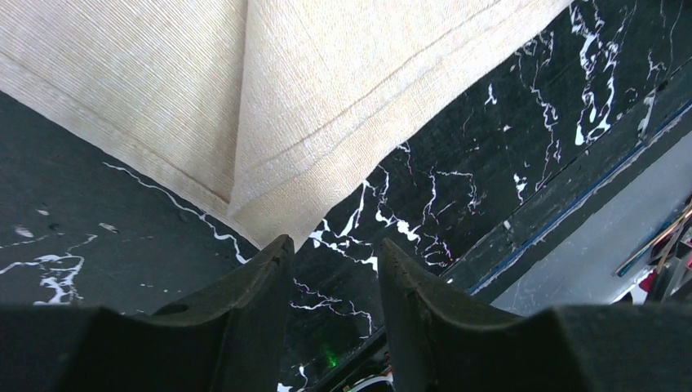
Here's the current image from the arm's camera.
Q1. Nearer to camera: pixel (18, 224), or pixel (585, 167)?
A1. That would be pixel (18, 224).

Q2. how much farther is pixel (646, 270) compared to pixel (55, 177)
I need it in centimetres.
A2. My estimate is 53.7 centimeters.

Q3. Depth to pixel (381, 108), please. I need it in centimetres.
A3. About 16.0 centimeters from the camera.

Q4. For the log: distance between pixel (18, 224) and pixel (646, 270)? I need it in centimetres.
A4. The distance is about 90.3 centimeters.

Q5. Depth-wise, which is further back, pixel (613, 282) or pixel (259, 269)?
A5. Pixel (613, 282), it's more distant.

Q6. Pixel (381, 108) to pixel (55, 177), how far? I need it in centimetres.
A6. That's roughly 13.5 centimeters.

